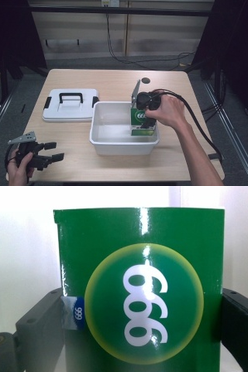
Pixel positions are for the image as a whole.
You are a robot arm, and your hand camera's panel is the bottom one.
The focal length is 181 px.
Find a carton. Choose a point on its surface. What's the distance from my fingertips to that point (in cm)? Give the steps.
Where the fingertips would meet: pixel (138, 295), depth ~ 11.2 cm
Carton: pixel (139, 248), depth ~ 7.4 cm
Ahead = object depth - fingertip depth = 7.4 - 11.2 = -3.8 cm
Right of the fingertips ~ -0.2 cm
Down from the fingertips ~ -2.2 cm
Distance = sqrt(ahead**2 + right**2 + down**2) = sqrt((-3.8)**2 + (-0.2)**2 + (-2.2)**2) = 4.4 cm
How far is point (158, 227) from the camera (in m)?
0.073
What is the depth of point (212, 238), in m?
0.077
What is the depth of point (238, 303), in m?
0.076
